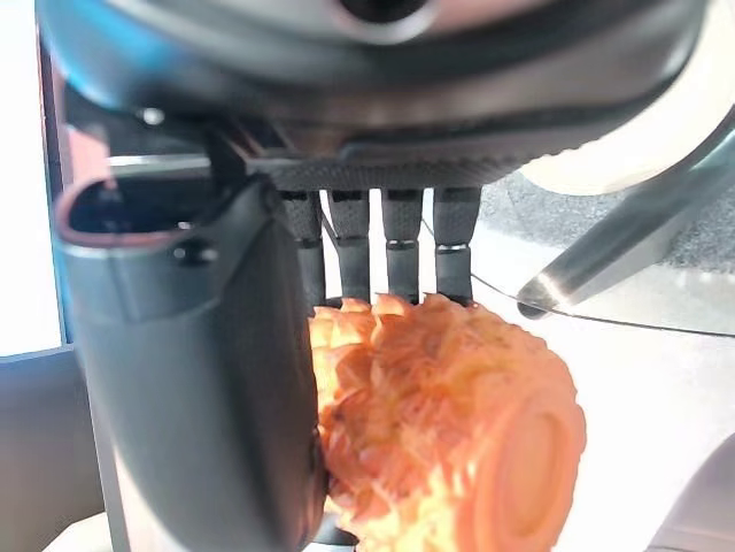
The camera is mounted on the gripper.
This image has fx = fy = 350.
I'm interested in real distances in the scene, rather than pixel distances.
point (501, 477) / point (505, 388) distance: 0.020 m.
point (303, 314) / point (288, 87) distance: 0.035 m.
point (356, 452) / point (244, 320) distance: 0.048 m.
farther from lens, point (356, 452) or point (244, 320): Point (356, 452).
more distant: point (303, 314) or point (505, 388): Point (505, 388).
